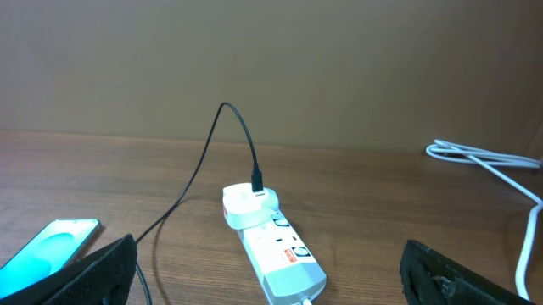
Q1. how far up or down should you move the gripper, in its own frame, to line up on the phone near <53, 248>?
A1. 171 mm down.

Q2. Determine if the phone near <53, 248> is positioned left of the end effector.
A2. Yes.

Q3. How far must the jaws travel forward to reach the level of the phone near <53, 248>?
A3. 176 mm.

